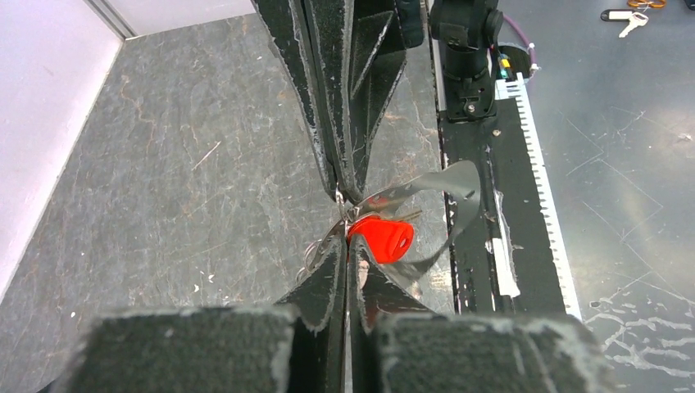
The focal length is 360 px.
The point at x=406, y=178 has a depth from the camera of 19.8 in.
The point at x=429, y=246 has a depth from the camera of 17.8 in.
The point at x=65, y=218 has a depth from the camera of 24.1 in.
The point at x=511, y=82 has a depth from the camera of 21.2 in.
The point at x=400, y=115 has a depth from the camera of 21.9 in.
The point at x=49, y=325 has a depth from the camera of 20.5 in.
